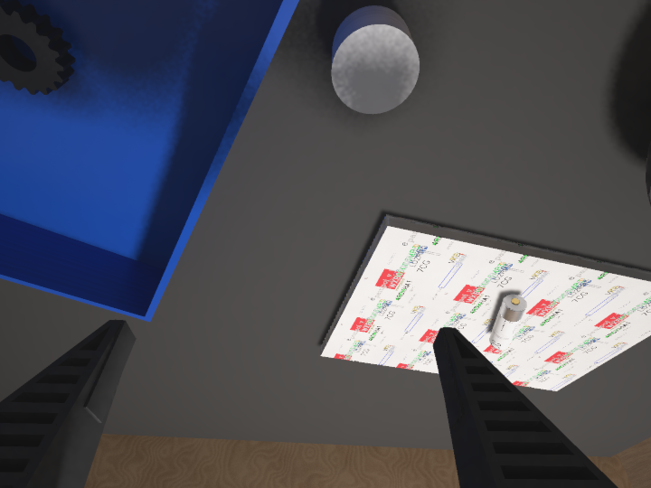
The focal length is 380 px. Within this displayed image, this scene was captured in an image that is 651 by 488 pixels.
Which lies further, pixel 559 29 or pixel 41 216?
pixel 41 216

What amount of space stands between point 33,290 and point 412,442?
1.504 feet

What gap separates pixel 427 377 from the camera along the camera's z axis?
0.364 metres

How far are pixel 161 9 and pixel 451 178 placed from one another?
0.150m

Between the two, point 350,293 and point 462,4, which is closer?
point 462,4

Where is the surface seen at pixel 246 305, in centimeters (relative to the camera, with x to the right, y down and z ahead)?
(-6.0, 4.7, 28.7)

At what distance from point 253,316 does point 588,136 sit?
0.792 ft

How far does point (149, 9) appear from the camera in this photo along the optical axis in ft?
0.472

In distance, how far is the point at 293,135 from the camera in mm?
183

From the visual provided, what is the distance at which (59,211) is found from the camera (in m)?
0.219

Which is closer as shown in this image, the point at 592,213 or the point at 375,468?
the point at 592,213

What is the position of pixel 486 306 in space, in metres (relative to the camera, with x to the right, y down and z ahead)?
(0.112, 0.044, 0.263)

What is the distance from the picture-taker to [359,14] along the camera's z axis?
0.139 meters

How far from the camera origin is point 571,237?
227mm

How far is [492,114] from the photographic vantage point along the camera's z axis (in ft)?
0.568

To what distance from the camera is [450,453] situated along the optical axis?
0.515m

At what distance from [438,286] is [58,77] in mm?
226

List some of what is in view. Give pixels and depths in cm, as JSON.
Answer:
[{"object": "book", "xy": [469, 295], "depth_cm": 25.4}, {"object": "gear", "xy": [42, 44], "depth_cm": 14.4}, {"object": "cylinder", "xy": [373, 61], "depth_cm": 13.6}, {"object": "tray", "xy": [126, 142], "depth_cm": 18.5}, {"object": "battery", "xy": [507, 321], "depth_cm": 25.1}]
